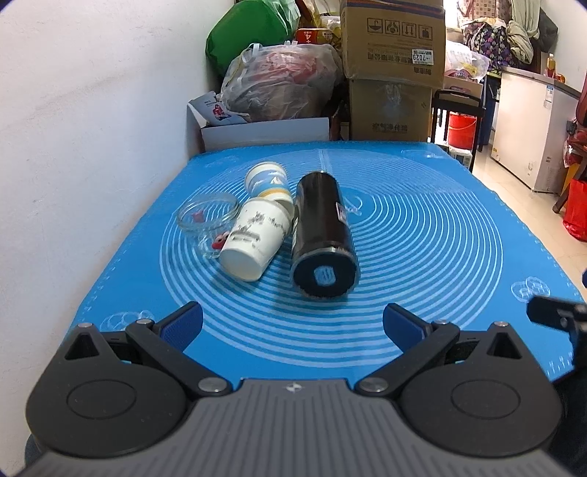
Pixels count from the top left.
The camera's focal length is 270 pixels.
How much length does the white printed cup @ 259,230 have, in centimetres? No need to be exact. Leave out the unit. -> 10
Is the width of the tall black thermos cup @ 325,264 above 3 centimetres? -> yes
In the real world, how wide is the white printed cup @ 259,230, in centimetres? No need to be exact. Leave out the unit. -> 6
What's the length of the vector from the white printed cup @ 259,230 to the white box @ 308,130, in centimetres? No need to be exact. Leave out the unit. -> 49
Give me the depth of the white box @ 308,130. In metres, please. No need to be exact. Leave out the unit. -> 0.70
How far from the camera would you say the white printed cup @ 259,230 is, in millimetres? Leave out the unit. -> 299
